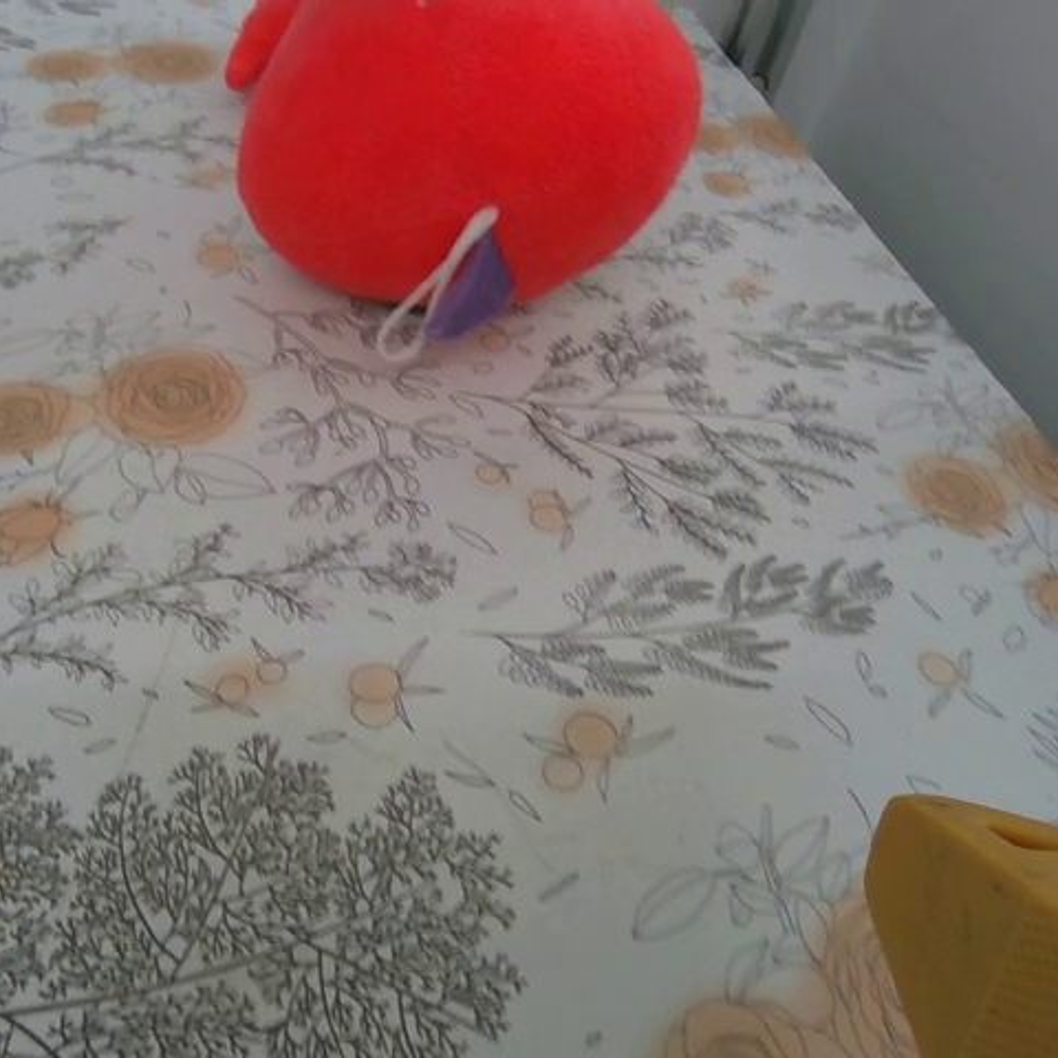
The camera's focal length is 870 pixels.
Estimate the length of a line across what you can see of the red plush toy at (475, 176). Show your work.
Real size ~ 12.1 cm
Edges: (236, 176), (677, 176)
Size in pixels = 677 - 236 = 441 px
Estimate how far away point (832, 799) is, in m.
0.184
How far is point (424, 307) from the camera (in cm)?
26.1
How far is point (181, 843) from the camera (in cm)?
16.5
